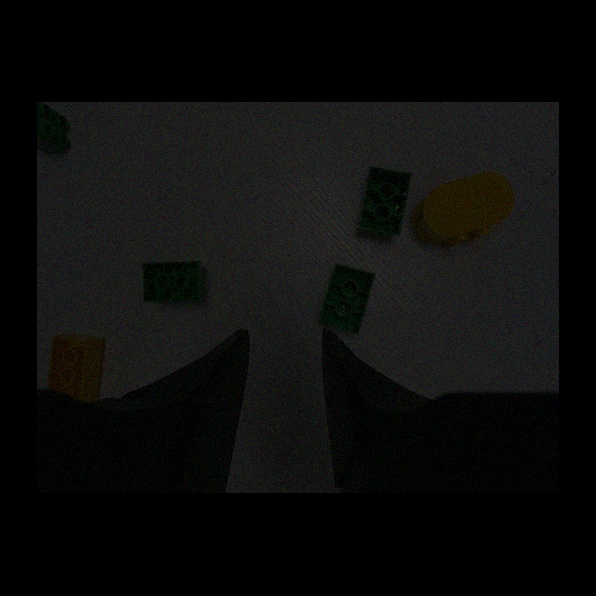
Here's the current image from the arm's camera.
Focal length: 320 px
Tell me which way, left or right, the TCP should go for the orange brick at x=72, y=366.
left

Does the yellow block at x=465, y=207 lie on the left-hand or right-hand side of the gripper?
right

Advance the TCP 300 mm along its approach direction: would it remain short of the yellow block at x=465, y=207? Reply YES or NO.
NO

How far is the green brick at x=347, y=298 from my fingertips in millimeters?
107 mm

